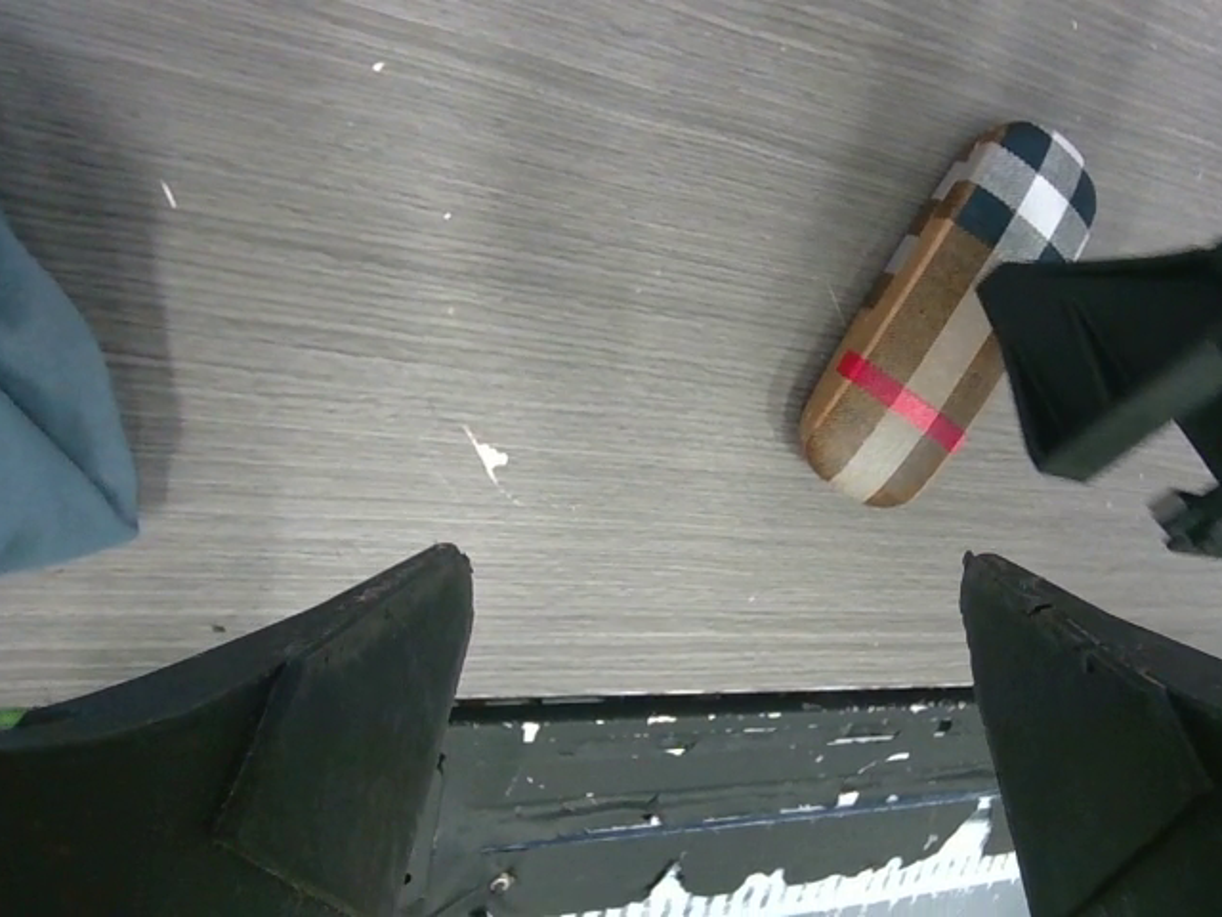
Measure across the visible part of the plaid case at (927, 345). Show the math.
Real size ≈ 15.5 cm
Endpoints: (839, 487), (1060, 136)
Apparent size = √((1060 - 839)² + (487 - 136)²) = 415 px
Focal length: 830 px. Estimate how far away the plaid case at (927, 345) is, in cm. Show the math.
Depth = focal length × real size / apparent size = 830 × 15.5 / 415 = 31.0 cm
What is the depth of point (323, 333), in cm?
26.0
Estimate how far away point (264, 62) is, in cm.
23.1
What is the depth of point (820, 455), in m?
0.318
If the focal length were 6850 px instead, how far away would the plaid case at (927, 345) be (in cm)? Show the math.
Depth = focal length × real size / apparent size = 6850 × 15.5 / 415 = 255.8 cm
